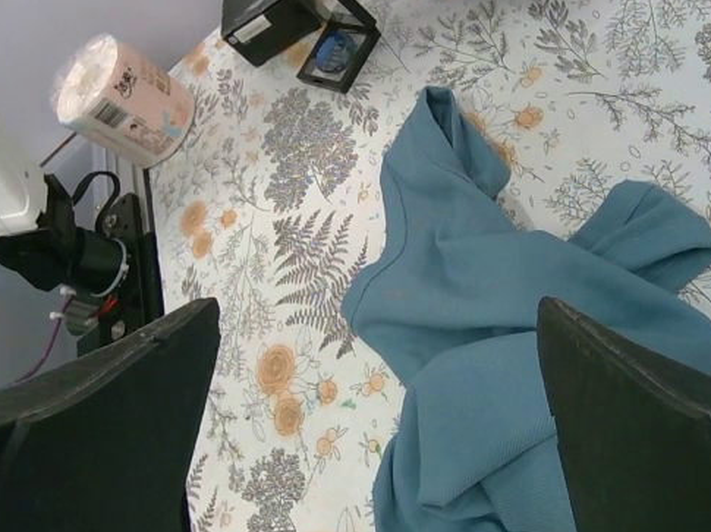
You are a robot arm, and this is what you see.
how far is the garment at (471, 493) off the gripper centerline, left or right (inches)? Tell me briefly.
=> Should be 1.9in to the right.
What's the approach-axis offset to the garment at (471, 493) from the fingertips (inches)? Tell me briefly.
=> Roughly 0.4in ahead of the tips.
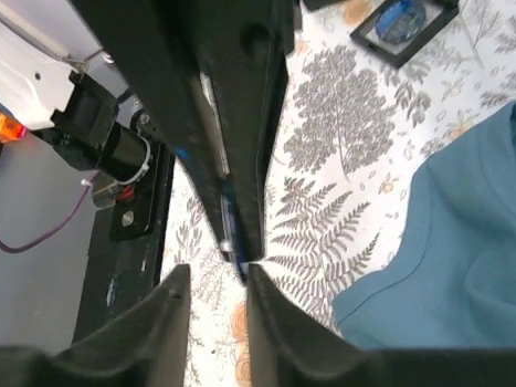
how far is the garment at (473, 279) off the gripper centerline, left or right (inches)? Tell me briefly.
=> Should be 6.1in to the right.
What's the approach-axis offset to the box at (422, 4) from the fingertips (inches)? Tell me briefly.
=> Roughly 12.2in ahead of the tips.
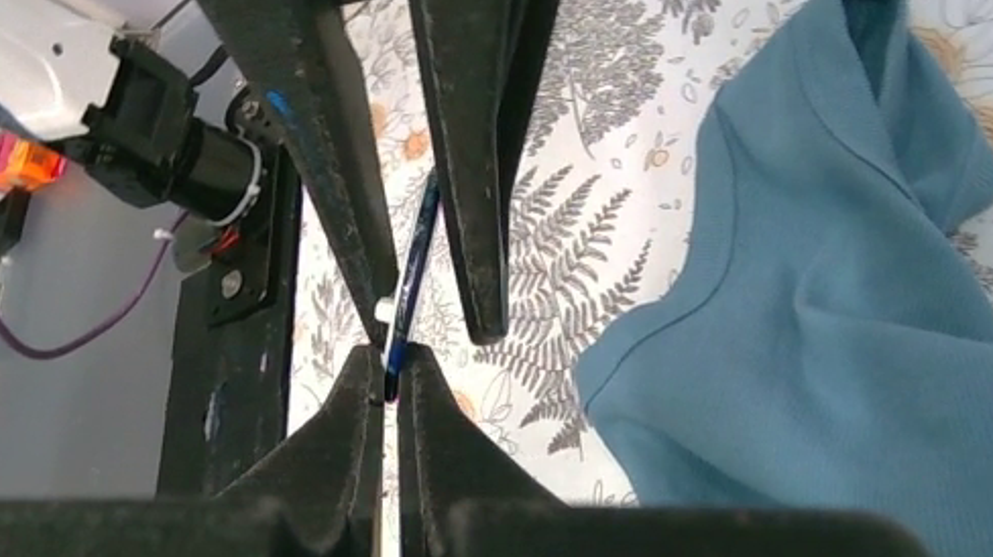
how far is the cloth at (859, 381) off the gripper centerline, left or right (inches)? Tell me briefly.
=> Should be 5.3in to the right.
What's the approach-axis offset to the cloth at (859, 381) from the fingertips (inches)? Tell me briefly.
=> Roughly 1.6in ahead of the tips.
